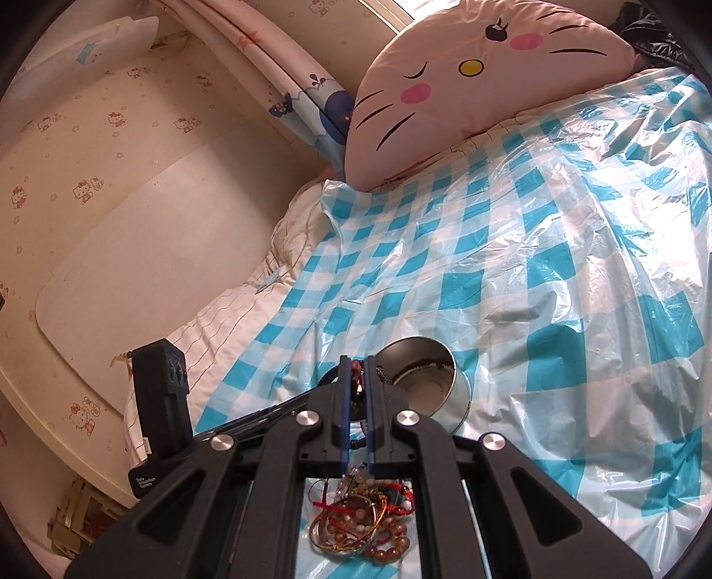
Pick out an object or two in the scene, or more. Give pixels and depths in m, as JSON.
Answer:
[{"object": "tin", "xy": [445, 379], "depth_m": 0.255}]

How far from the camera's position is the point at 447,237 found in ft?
1.437

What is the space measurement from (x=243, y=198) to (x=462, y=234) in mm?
903

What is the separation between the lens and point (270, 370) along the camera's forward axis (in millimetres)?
469

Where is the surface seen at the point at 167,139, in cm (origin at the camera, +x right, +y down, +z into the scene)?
(-77.7, -65.2, 77.3)

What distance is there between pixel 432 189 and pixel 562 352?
59.3cm

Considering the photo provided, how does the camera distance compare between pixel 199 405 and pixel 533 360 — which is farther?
pixel 199 405

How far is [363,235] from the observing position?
0.716m

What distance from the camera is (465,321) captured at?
0.284 meters

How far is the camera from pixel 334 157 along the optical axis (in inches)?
35.53

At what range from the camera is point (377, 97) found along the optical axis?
0.699 meters

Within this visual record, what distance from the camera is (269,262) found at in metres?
0.922

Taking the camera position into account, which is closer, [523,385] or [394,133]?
[523,385]

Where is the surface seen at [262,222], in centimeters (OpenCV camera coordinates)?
(-38.3, -30.7, 102.6)

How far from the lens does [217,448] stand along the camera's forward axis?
0.060 m

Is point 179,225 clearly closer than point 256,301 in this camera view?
No

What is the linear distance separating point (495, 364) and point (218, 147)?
4.079 ft

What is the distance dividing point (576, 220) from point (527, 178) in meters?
0.194
